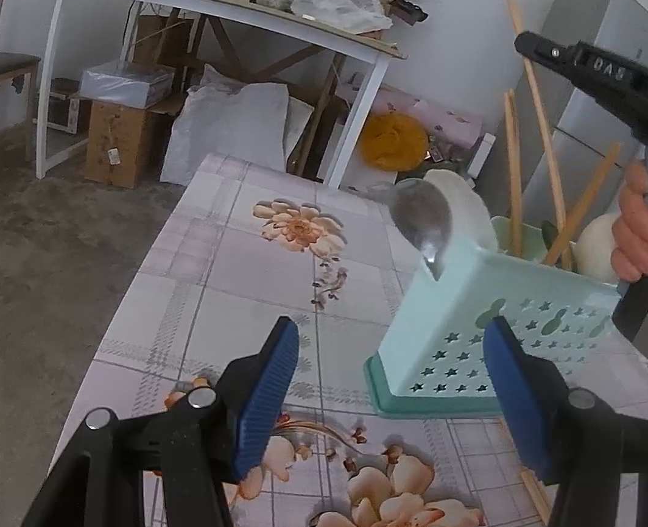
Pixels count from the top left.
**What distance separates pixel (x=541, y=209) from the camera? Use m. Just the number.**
1.650

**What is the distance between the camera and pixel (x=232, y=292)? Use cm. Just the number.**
30.2

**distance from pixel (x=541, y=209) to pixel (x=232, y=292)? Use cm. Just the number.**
180.4

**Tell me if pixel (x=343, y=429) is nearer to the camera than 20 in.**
yes

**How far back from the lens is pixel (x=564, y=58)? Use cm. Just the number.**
16.3

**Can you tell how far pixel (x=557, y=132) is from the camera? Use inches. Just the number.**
57.0

